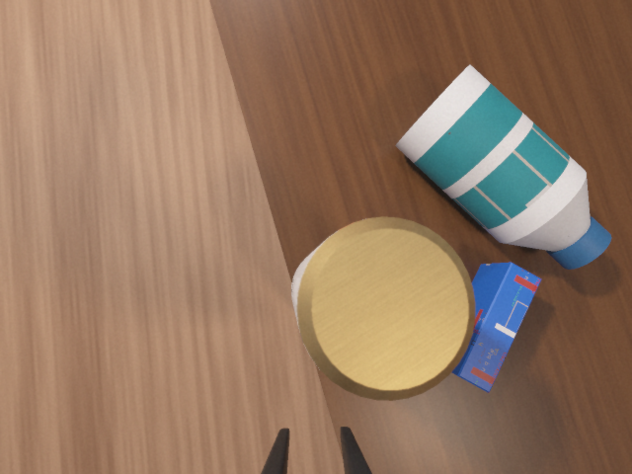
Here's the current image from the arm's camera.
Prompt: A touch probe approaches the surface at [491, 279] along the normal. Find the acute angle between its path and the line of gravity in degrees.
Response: 90

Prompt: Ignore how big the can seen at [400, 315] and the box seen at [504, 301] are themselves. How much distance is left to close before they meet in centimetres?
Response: 4.8

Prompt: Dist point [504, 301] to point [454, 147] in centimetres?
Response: 8.8

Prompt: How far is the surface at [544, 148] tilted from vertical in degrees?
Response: 70

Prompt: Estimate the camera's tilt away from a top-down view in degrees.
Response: 7

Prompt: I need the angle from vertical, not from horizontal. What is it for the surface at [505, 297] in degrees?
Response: 90

